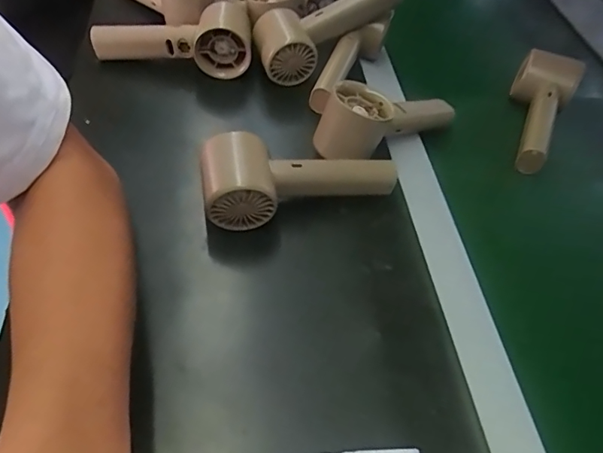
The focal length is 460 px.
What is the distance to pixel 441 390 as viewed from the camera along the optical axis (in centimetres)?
30.0

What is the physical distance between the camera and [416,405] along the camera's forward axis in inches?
11.87

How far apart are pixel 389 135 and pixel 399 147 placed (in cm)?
1.7

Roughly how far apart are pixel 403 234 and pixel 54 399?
278mm

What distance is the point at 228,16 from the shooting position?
0.50 metres

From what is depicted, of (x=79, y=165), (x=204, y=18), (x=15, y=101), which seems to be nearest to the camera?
(x=15, y=101)

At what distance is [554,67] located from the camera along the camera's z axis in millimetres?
492

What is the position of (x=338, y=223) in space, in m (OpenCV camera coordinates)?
(0.031, -0.003, 0.383)

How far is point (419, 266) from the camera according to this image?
1.193 feet

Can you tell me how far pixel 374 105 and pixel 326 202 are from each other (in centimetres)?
10.0

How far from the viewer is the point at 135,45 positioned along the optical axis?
18.56 inches

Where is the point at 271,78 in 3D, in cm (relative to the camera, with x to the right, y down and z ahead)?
(-3.2, -15.4, 47.8)

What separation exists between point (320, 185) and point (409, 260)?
0.09 m

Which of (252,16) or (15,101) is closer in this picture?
(15,101)

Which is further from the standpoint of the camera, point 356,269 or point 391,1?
point 391,1

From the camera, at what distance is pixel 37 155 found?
0.848ft

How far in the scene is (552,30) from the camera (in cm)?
76.0

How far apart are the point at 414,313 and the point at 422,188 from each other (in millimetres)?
135

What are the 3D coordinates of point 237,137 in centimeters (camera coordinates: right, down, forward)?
(-5.1, -7.1, 36.5)

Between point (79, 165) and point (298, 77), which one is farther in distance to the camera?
point (298, 77)

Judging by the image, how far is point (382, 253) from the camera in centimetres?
36.9

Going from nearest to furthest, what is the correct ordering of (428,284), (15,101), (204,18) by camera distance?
(15,101) < (428,284) < (204,18)

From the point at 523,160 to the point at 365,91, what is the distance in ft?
0.56
